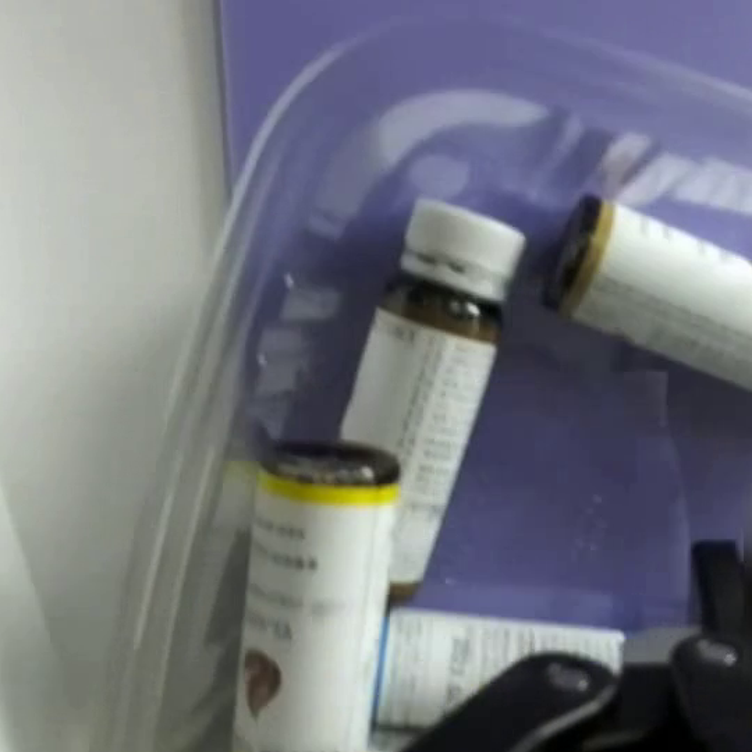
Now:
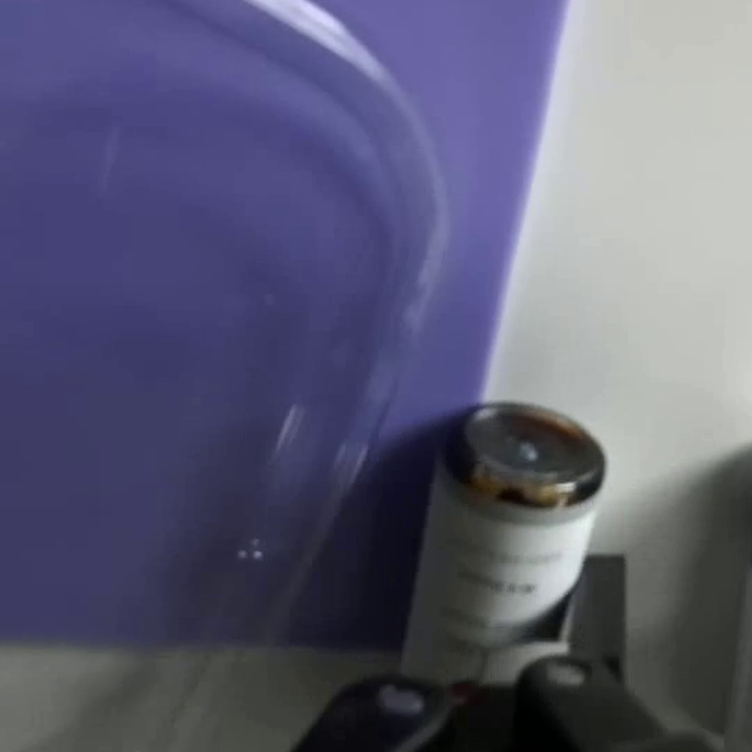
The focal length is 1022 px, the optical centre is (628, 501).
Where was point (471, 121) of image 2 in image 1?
out of view
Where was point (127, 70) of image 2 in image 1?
out of view
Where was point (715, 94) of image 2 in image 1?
out of view
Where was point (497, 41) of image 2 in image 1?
out of view
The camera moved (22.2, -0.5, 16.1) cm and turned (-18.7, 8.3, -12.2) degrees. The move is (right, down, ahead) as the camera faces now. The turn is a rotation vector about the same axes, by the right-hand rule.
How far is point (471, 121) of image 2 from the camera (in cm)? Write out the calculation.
Same point in image 1: out of view, so can't triangulate
Depth ≈ 13.2 cm
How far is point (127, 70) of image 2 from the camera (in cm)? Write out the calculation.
Same point in image 1: out of view, so can't triangulate
Depth ≈ 12.0 cm
